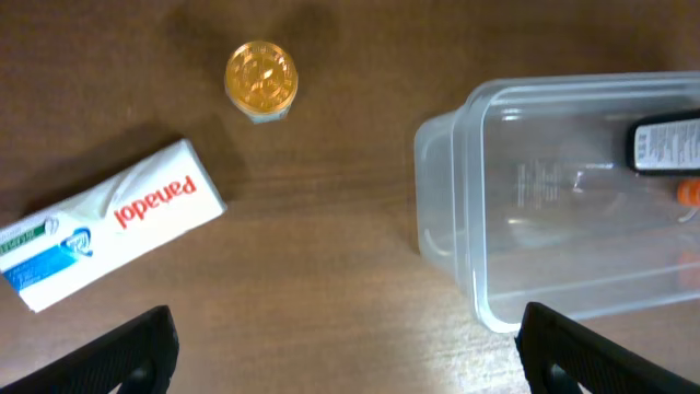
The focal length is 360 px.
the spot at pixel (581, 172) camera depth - 12.0 in
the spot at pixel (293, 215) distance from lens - 10.2 in
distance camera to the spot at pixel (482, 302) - 7.3 in
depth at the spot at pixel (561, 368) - 3.1 in
